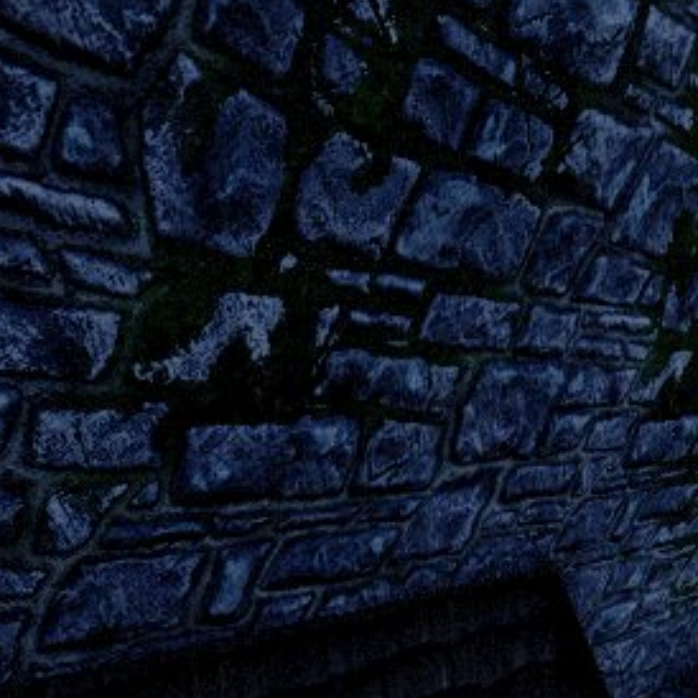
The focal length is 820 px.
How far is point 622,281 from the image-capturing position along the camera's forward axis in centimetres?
448

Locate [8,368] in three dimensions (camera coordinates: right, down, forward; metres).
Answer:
(-0.95, 0.06, 2.16)

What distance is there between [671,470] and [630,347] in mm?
1681

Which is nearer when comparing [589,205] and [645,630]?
[589,205]

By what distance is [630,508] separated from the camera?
605 centimetres

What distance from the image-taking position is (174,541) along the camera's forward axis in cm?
301

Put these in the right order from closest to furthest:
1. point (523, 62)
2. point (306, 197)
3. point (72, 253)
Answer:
point (72, 253) < point (306, 197) < point (523, 62)

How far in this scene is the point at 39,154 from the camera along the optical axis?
1925mm

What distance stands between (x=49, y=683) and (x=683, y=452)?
4.69 metres

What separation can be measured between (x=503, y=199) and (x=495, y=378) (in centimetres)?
96

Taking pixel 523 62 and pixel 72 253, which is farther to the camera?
pixel 523 62

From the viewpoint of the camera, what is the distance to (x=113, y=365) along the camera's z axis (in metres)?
2.42

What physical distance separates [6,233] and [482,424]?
8.96 ft

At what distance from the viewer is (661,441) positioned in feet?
19.3

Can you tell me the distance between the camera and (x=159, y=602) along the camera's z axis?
10.2ft

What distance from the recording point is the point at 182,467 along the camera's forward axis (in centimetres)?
285

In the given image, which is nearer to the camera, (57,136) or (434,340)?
(57,136)

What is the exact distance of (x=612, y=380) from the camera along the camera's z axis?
16.2ft

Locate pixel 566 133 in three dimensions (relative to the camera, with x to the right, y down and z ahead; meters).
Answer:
(0.85, -0.90, 3.53)

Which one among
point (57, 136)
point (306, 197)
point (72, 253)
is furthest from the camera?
point (306, 197)

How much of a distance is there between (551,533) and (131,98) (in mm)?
4102

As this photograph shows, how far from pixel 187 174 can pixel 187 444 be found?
0.99m

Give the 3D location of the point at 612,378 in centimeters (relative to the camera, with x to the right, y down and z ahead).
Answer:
(136, 12, 493)
